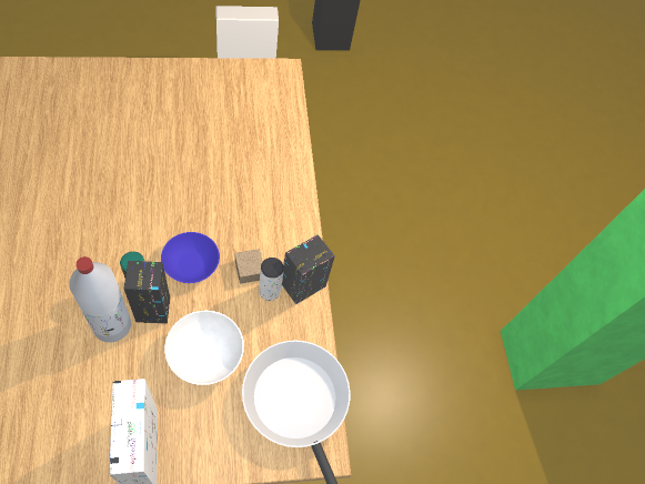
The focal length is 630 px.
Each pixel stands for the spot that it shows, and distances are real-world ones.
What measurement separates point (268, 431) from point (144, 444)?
311mm

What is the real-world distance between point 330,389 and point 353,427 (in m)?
0.940

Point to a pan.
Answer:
[299,401]

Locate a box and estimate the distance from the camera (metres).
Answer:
[147, 291], 1.315 metres

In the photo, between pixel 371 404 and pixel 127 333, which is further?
pixel 371 404

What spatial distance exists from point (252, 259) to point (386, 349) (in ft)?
3.598

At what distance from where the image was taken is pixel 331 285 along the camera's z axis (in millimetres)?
2582

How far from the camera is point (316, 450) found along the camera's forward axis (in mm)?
1329

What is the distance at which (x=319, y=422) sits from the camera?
4.594ft

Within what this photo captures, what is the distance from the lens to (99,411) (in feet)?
4.451

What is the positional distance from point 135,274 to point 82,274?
14.3cm

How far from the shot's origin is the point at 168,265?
152.5cm

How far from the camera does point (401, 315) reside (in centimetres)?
255.5

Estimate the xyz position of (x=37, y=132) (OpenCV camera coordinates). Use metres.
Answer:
(-0.771, -0.295, 1.691)

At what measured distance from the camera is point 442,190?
288.8cm

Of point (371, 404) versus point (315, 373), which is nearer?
point (315, 373)

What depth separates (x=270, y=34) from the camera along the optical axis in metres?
2.398

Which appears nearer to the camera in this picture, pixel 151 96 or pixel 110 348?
pixel 110 348

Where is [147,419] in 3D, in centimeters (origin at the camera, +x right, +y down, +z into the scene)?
(-33.3, 33.6, 118.4)
